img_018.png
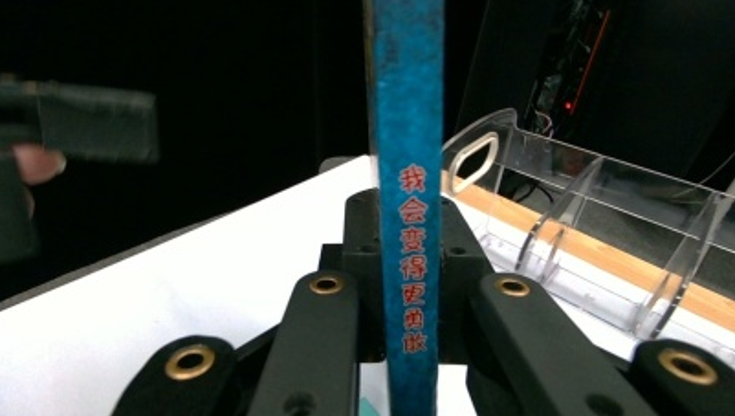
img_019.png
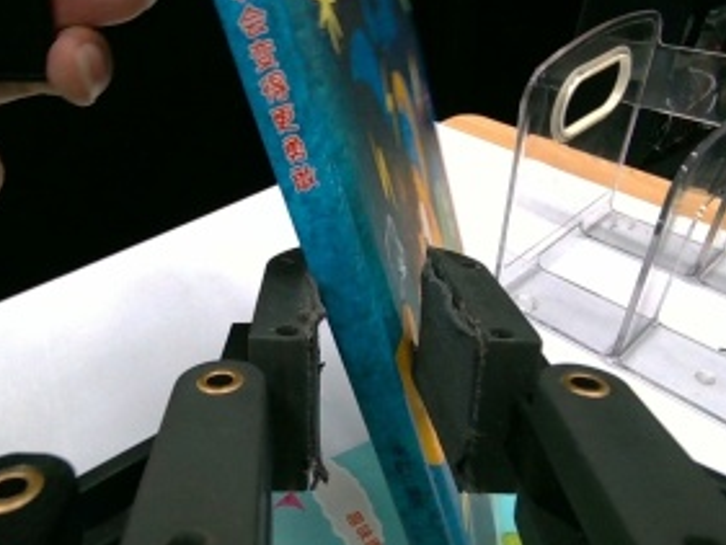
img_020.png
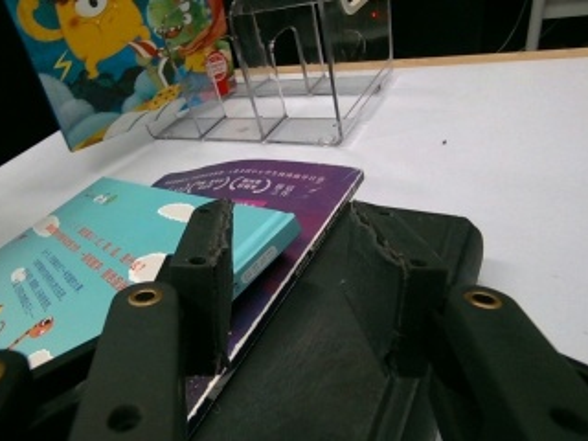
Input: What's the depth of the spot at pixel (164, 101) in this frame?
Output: 421 millimeters.
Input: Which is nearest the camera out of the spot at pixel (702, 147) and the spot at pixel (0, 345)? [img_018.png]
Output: The spot at pixel (0, 345).
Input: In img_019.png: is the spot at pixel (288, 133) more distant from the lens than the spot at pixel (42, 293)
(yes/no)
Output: No.
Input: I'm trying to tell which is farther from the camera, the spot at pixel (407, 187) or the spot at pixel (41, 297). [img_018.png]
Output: The spot at pixel (41, 297).
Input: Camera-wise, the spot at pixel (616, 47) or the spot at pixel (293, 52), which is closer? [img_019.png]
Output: The spot at pixel (293, 52).
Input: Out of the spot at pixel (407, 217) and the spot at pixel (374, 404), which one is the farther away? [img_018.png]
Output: The spot at pixel (374, 404).
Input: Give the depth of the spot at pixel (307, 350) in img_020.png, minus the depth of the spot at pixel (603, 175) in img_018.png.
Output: -169 millimeters.
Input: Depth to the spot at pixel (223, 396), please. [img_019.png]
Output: 66 millimeters.
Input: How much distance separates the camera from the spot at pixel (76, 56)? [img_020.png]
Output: 343 millimeters.
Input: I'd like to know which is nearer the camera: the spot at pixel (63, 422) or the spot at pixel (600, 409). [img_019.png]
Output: The spot at pixel (600, 409).
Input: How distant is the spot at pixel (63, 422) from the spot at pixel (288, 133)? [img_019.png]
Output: 284 millimeters.
